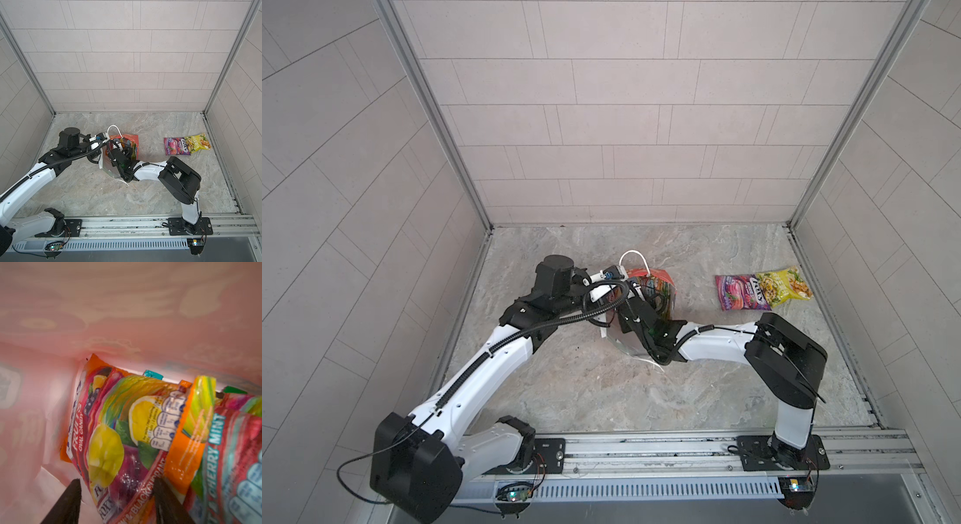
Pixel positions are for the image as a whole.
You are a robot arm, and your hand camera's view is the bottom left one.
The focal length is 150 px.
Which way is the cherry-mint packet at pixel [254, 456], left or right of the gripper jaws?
right
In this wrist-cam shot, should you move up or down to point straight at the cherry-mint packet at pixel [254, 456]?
up
